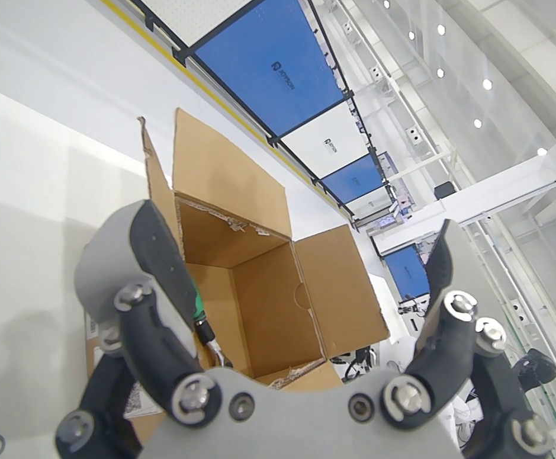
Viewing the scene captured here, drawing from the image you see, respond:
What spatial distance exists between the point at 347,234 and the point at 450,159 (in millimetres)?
6895

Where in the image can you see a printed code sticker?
[137, 398]

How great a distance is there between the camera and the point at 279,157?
11.618 feet

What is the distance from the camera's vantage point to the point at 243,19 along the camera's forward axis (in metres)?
2.092

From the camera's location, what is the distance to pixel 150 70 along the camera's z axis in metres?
1.839

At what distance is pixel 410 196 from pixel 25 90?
21.079ft

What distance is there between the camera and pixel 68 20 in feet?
4.507

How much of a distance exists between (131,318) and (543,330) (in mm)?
7845

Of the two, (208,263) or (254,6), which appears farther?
(254,6)

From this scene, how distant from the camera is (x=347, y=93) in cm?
299.4

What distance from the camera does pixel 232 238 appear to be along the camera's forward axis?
482 mm

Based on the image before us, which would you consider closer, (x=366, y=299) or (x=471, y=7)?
(x=366, y=299)

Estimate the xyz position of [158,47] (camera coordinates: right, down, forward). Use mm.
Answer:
(-892, -1352, 2030)

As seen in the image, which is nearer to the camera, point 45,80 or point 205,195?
point 205,195

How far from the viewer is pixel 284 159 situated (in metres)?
3.700

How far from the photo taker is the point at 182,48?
2211 millimetres

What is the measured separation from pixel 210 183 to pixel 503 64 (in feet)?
20.334

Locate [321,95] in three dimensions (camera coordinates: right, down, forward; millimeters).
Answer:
(471, -1458, 2937)
